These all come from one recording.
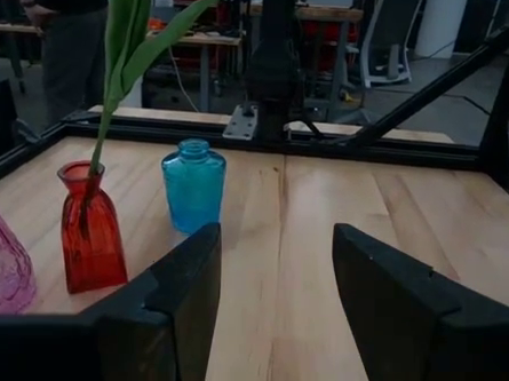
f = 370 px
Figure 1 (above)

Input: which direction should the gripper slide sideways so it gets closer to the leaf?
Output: Left
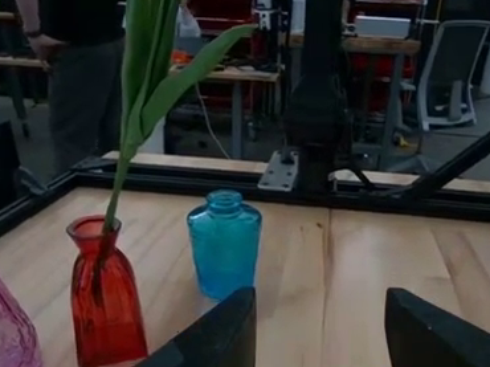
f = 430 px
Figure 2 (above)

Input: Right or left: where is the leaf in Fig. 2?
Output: Left
